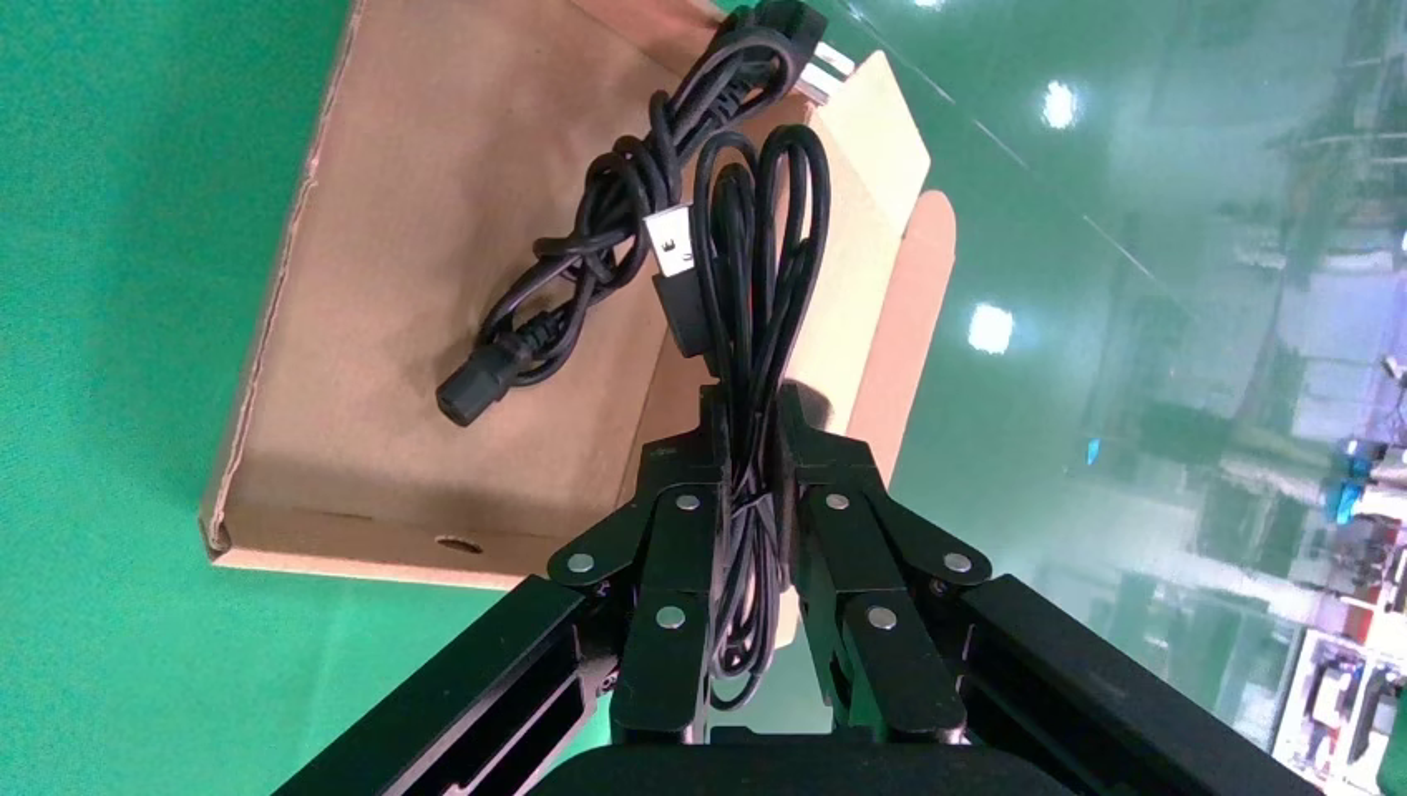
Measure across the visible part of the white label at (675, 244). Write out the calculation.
Real span: about 1.2 cm
Endpoints: (665, 209), (683, 271)
Span in the image = sqrt((683 - 665)^2 + (271 - 209)^2) = 65 px
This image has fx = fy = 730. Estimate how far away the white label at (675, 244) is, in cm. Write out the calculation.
Depth = focal length * real span / span in the image = 730 * 1.2 / 65 = 13.5 cm
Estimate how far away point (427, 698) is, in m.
0.079
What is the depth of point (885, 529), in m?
0.108
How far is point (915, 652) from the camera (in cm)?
8.3
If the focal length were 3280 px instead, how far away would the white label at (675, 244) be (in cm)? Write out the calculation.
Depth = focal length * real span / span in the image = 3280 * 1.2 / 65 = 60.6 cm
